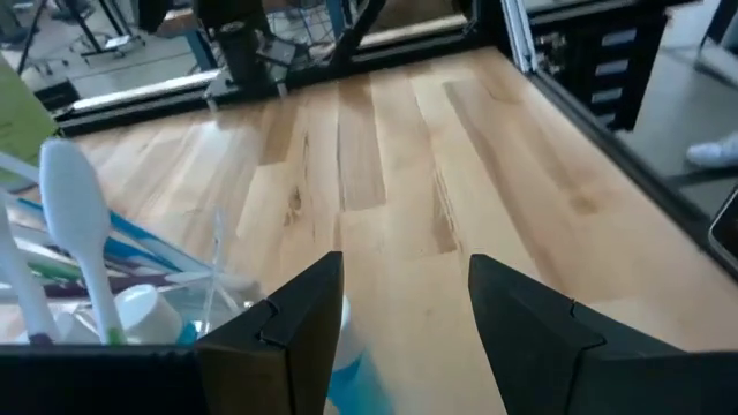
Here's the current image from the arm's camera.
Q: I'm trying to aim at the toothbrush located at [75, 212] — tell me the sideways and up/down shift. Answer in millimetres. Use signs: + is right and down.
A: (-91, -20)
